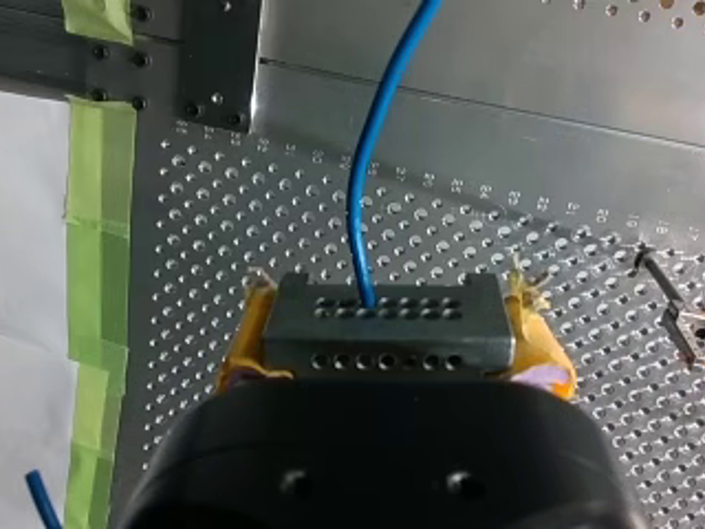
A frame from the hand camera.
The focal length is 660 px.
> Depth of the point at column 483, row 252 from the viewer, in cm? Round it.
49 cm.
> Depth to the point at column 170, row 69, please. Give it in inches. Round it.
20 in.
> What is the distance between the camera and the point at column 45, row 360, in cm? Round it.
62 cm.
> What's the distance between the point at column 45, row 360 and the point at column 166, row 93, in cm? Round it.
28 cm.
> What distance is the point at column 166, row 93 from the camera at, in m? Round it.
0.51 m.
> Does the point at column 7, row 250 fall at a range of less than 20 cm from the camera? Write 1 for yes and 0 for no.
0
